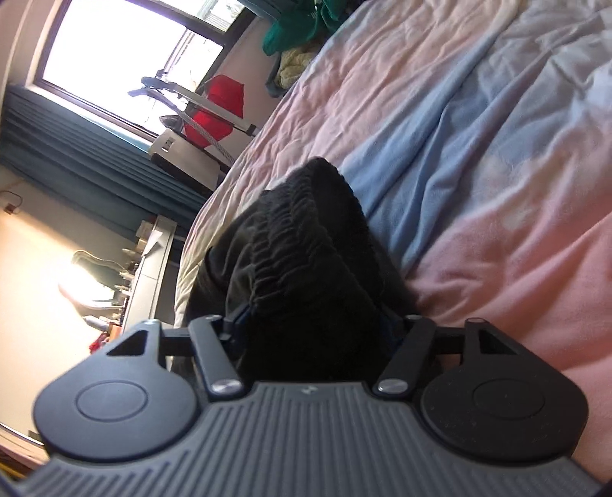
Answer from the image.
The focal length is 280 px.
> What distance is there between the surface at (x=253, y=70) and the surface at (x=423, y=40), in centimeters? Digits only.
157
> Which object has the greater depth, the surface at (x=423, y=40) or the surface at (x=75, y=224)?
surface at (x=75, y=224)
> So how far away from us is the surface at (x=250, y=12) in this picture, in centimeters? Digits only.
133
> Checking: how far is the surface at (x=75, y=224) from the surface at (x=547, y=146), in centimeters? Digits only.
258
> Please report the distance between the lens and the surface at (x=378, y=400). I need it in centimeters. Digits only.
5
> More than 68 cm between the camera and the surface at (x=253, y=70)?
yep
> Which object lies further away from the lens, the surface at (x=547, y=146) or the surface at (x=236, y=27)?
surface at (x=236, y=27)
